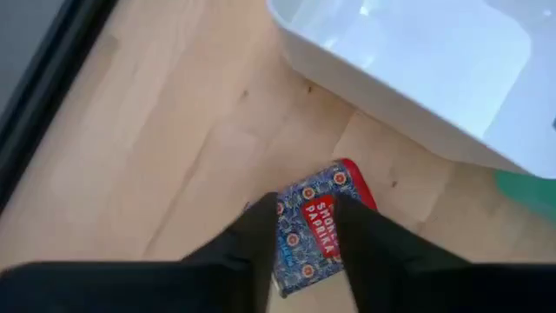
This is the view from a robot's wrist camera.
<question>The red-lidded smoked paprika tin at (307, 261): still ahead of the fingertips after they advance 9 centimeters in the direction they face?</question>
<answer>no</answer>
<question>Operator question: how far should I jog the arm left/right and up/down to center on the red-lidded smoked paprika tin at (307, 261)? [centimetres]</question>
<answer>right by 0.7 centimeters; down by 6.6 centimeters</answer>
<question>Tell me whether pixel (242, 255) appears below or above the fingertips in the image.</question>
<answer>below</answer>
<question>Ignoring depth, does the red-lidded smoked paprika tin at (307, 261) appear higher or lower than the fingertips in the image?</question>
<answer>lower</answer>
